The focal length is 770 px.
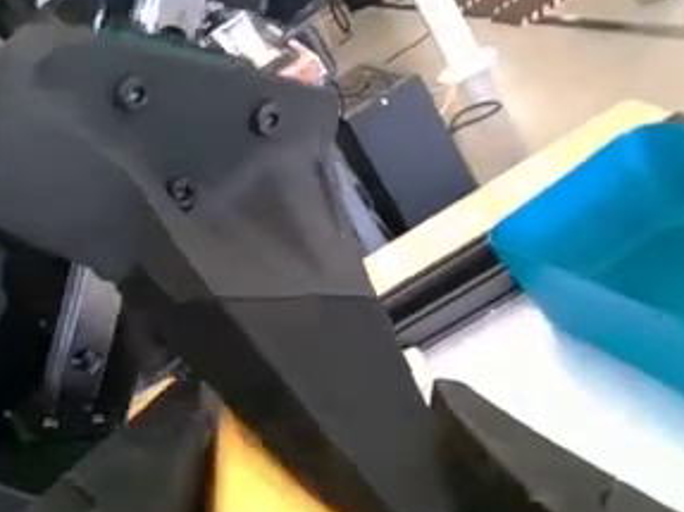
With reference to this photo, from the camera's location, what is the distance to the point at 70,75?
0.107 m

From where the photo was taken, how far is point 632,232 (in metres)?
0.523

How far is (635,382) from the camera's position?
42.1cm

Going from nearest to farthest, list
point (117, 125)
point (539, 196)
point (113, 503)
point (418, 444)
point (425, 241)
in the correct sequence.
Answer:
1. point (113, 503)
2. point (418, 444)
3. point (117, 125)
4. point (539, 196)
5. point (425, 241)

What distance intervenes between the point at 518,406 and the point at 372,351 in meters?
0.368

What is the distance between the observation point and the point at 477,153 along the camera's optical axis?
2.732m

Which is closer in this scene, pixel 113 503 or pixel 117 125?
pixel 113 503

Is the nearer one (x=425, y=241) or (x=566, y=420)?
(x=566, y=420)

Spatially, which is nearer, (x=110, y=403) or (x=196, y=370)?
(x=196, y=370)

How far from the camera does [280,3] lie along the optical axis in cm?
14.3

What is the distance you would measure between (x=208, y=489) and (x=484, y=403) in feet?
0.113

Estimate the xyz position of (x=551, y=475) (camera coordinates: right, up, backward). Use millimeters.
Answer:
(20, -21, -75)

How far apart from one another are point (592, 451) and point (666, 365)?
0.177 ft

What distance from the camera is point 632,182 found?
1.696 feet

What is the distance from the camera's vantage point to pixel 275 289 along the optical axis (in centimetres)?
10.2

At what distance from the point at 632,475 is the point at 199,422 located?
1.086 ft

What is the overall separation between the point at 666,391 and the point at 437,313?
16.9 centimetres

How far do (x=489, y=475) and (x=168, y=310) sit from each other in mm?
44

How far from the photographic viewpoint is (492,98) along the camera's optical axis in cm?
318.5

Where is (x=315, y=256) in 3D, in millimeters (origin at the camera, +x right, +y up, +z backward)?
(-4, 0, -113)

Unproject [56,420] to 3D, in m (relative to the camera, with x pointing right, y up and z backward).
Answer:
(-0.056, -0.032, -0.144)

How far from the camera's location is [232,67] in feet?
0.398

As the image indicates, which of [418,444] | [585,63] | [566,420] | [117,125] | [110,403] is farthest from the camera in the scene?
[585,63]
